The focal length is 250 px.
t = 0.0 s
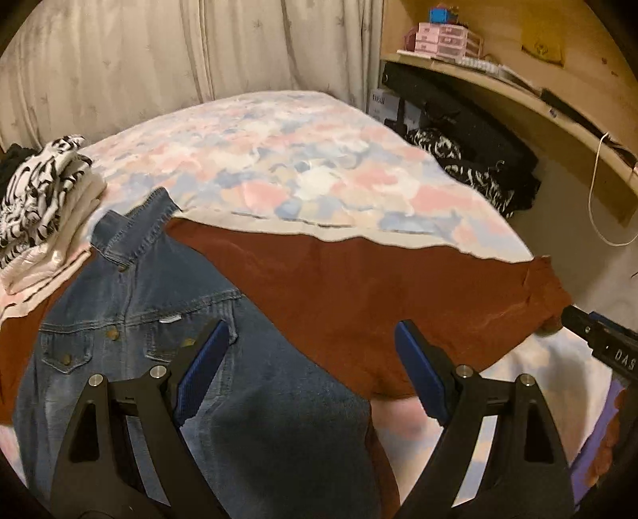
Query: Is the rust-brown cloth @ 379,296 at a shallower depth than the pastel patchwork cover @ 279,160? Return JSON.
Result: {"result": true}
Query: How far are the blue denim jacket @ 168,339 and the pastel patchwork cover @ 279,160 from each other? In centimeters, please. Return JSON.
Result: {"result_cm": 43.8}
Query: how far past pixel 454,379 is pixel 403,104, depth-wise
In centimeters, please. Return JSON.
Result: {"result_cm": 96.8}
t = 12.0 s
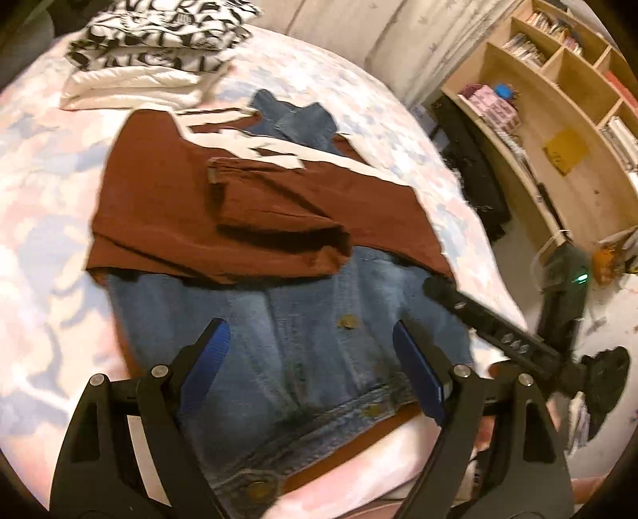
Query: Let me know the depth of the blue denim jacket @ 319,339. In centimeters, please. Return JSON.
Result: {"result_cm": 23.2}
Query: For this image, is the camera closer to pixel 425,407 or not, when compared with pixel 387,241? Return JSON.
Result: {"result": true}
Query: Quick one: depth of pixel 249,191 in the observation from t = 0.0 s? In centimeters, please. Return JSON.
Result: {"result_cm": 44.0}
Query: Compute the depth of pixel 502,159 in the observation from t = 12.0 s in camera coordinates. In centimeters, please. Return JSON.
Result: {"result_cm": 101.4}
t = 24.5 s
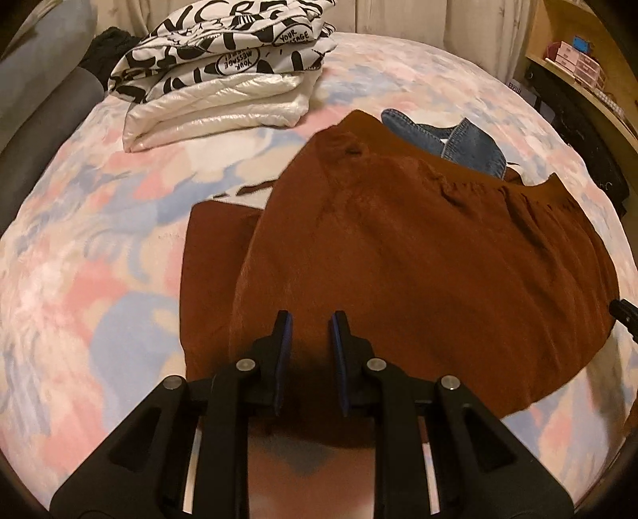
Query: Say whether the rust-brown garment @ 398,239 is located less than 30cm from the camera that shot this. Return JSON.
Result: {"result": true}
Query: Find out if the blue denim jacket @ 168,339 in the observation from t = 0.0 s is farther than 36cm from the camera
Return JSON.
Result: {"result": false}
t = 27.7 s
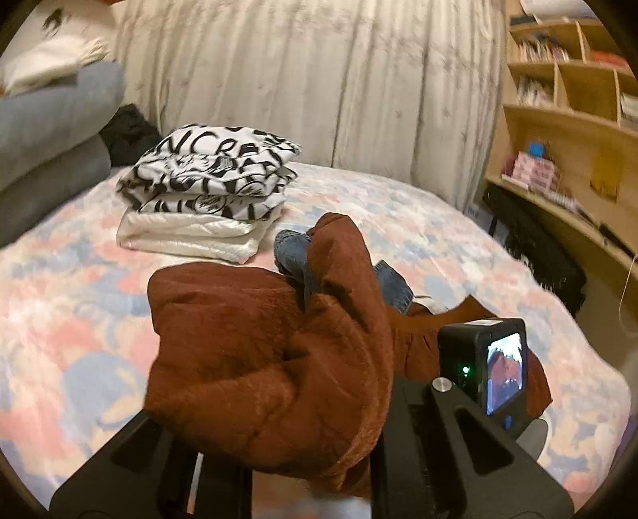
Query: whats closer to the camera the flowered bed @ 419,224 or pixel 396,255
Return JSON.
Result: {"result": "pixel 396,255"}
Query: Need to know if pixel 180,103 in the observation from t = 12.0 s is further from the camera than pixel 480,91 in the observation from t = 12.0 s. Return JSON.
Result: {"result": false}
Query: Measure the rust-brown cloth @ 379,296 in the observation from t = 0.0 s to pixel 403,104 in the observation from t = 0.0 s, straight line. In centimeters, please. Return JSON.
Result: {"result_cm": 117.1}
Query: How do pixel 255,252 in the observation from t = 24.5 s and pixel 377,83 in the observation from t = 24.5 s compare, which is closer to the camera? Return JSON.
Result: {"result": "pixel 255,252 in the observation from t = 24.5 s"}
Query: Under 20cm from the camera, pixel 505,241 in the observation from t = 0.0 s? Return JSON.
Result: {"result": false}
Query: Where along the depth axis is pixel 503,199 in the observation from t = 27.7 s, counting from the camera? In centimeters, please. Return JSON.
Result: {"result_cm": 112.9}
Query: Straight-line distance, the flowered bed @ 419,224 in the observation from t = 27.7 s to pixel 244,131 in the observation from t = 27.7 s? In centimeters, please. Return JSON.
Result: {"result_cm": 63.8}
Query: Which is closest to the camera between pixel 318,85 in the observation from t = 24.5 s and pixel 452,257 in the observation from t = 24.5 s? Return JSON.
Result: {"result": "pixel 452,257 in the observation from t = 24.5 s"}
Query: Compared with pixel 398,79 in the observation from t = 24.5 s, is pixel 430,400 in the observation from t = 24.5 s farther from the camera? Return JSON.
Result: {"result": false}
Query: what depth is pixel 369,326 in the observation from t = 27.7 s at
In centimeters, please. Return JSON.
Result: {"result_cm": 8.1}
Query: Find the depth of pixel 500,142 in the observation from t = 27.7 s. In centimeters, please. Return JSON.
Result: {"result_cm": 115.2}
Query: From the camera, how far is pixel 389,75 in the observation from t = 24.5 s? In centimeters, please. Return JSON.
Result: {"result_cm": 46.2}
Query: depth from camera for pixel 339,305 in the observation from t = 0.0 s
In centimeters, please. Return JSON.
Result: {"result_cm": 26.8}
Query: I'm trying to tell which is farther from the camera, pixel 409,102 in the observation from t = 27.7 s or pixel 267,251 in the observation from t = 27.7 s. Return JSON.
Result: {"result": "pixel 409,102 in the observation from t = 27.7 s"}
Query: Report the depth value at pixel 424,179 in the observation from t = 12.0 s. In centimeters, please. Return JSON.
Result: {"result_cm": 69.1}
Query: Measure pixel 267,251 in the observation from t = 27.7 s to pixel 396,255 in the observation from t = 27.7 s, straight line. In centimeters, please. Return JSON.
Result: {"result_cm": 30.7}
